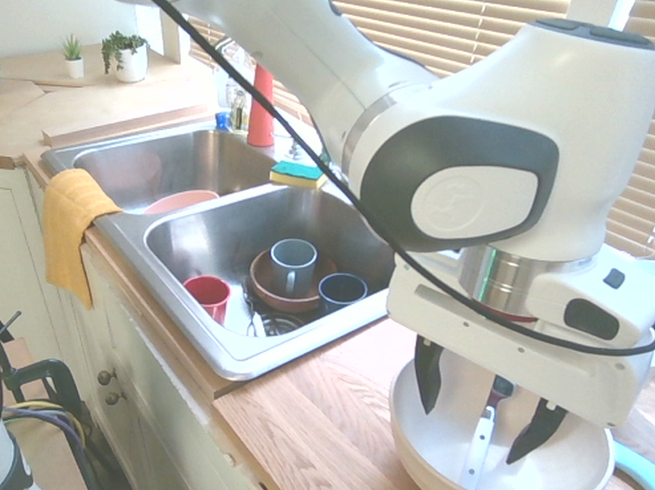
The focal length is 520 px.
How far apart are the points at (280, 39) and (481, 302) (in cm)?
23.6
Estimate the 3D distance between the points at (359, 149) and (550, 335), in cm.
20.0
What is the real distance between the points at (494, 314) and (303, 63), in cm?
22.5
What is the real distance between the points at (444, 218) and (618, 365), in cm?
16.3
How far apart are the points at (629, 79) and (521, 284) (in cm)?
13.1
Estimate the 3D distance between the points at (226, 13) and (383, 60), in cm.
11.4
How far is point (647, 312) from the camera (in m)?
0.324
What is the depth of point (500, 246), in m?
0.347
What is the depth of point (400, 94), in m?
0.308
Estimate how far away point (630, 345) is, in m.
0.321
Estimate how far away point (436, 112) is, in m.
0.280
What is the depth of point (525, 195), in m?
0.289
